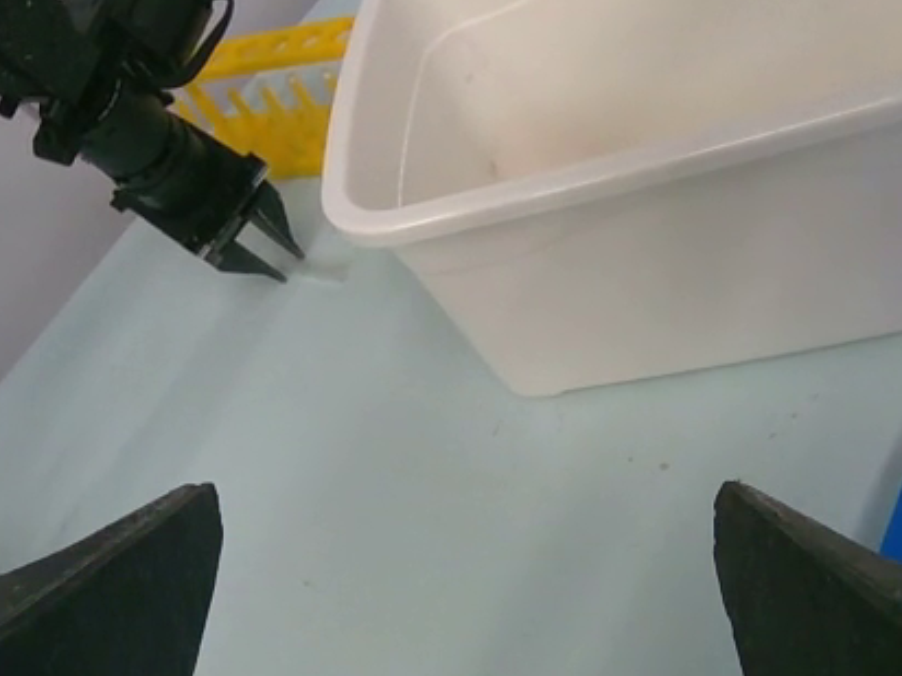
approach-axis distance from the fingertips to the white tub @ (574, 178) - 201mm
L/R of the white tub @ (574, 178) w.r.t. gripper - Right
